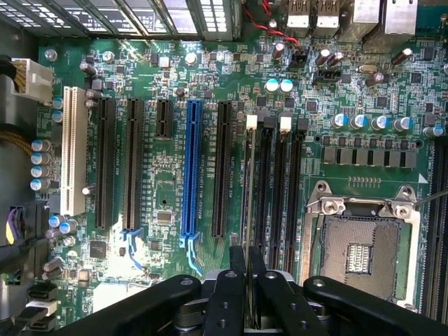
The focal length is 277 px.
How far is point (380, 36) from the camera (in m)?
0.159
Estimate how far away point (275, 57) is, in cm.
18.3
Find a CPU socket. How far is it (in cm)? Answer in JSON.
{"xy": [361, 246], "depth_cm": 18.4}
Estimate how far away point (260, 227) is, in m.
0.187
